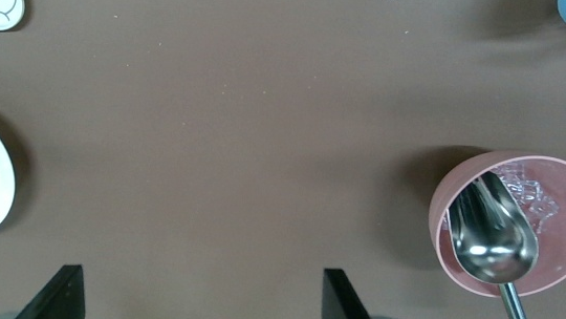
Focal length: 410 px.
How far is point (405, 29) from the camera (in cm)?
51.5
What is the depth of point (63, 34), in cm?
52.8
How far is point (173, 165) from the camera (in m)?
0.580
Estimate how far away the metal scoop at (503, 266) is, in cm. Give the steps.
True size ≈ 8.1 cm
Endpoints: (483, 280), (537, 244)
Size in the image = sqrt((537 - 483)^2 + (280 - 244)^2) = 65 px
Distance from the camera = focal length * true size / size in the image = 410 * 8.1 / 65 = 51.1 cm
